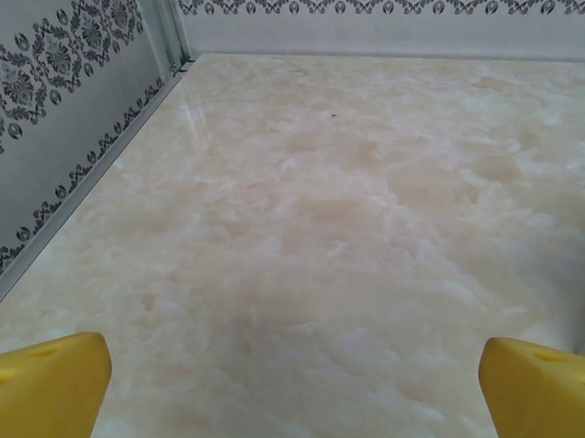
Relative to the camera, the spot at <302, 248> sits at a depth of 27.6 cm.
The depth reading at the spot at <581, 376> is 7.1 cm.
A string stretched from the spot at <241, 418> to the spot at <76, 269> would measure 17.1 cm.
